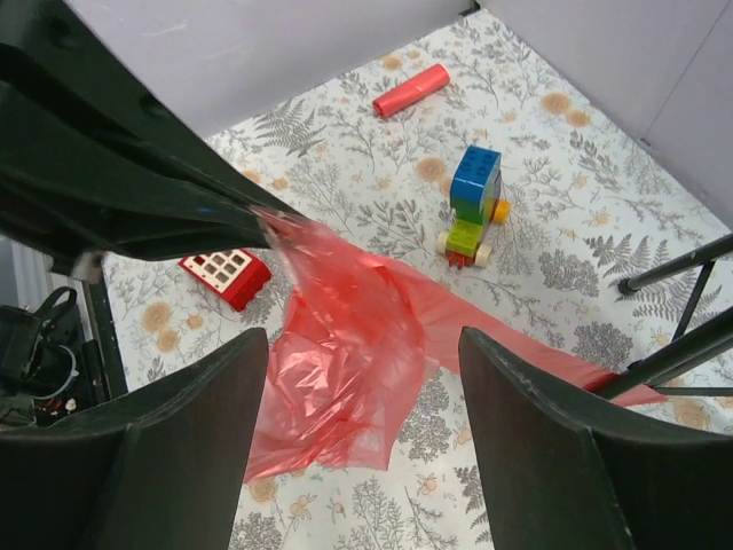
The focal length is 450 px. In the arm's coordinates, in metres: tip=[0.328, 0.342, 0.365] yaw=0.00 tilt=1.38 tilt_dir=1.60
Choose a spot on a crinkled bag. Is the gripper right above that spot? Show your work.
Crinkled bag: pixel (370, 329)
Where the gripper would land: (416, 464)
Error right in the picture: about -0.004 m
Error up in the picture: about 0.022 m
Picture right, in the arm's axes = (cos(yaw), sin(yaw)) = (cos(0.00), sin(0.00)) = (1.000, 0.000)
Picture up, in the arm's axes = (-sin(yaw), cos(yaw)) = (0.000, 1.000)
Move = error right * picture right + error up * picture up = -0.004 * (1.000, 0.000) + 0.022 * (0.000, 1.000) = (-0.004, 0.022) m
Target = tip + move = (0.328, 0.342) + (-0.004, 0.022) = (0.324, 0.364) m
Distance to move = sqrt((-0.004)^2 + 0.022^2) = 0.022 m
Lined up (within 0.02 m)? 0.022 >= 0.02, so no
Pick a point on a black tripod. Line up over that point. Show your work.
Black tripod: pixel (691, 348)
Where the gripper would land: (416, 464)
Error right in the picture: about 0.175 m
Error up in the picture: about 0.037 m
Picture right, in the arm's axes = (cos(yaw), sin(yaw)) = (cos(0.00), sin(0.00)) = (1.000, 0.000)
Picture up, in the arm's axes = (-sin(yaw), cos(yaw)) = (0.000, 1.000)
Move = error right * picture right + error up * picture up = 0.175 * (1.000, 0.000) + 0.037 * (0.000, 1.000) = (0.175, 0.037) m
Target = tip + move = (0.328, 0.342) + (0.175, 0.037) = (0.503, 0.379) m
Distance to move = sqrt(0.175^2 + 0.037^2) = 0.179 m
Lined up already (within 0.02 m)? 0.179 >= 0.02, so no
